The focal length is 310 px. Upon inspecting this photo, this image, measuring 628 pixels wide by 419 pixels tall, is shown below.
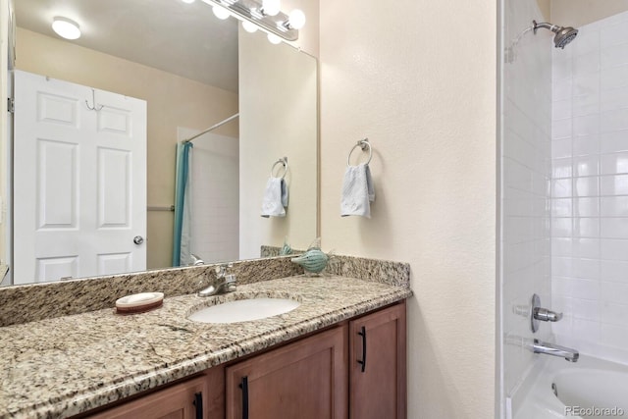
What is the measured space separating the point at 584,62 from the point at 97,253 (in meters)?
2.34

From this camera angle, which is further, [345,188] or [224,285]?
[345,188]

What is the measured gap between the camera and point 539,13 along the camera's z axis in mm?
1508

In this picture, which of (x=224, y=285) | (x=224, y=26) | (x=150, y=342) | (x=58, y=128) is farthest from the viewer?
(x=224, y=26)

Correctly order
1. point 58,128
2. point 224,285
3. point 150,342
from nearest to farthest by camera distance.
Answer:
point 150,342 < point 58,128 < point 224,285

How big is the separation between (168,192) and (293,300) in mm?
616

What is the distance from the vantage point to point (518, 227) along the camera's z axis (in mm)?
1191

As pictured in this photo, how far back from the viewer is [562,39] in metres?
1.42

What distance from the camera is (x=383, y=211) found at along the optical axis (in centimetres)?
134

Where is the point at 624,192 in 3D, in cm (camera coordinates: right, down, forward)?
(147, -8, 147)

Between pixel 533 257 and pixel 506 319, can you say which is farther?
pixel 533 257

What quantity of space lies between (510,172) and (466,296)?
479 mm

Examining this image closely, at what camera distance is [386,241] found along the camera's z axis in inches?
52.2

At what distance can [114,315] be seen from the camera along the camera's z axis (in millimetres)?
882

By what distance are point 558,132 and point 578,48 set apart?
433 millimetres

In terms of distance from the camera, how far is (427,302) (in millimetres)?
1193

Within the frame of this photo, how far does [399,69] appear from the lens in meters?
1.29

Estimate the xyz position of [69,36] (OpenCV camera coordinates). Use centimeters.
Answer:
(-76, -53, 96)

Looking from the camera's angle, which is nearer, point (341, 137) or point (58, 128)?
point (58, 128)

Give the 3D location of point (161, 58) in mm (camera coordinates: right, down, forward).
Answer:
(-576, -570, 1166)

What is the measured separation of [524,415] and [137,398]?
128cm

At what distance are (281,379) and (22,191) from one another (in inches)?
35.0

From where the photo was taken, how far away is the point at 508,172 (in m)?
1.11
